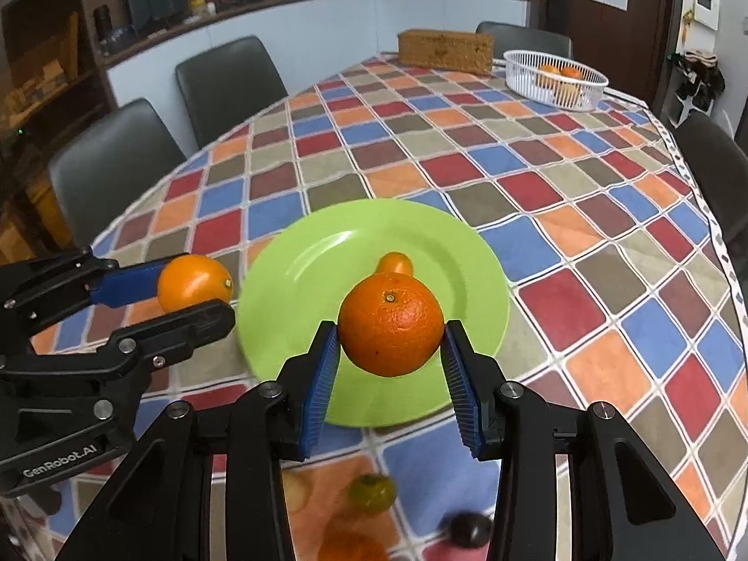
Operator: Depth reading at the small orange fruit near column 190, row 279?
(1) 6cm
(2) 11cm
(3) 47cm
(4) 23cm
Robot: 2
